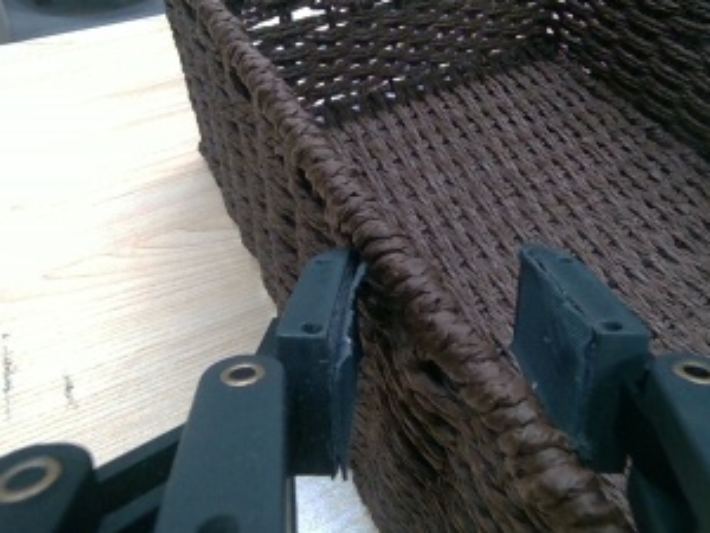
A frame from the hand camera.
The camera is separated from point <500, 103> by 31 cm.
The segment joining point <500, 103> and point <254, 79> has a length of 22 cm.
In camera coordinates, point <505, 453> has a depth of 7 cm.
The distance separating point <559, 474> and point <446, 207> is roughly 20 cm.
From the lens, point <446, 207> is about 25 cm away.
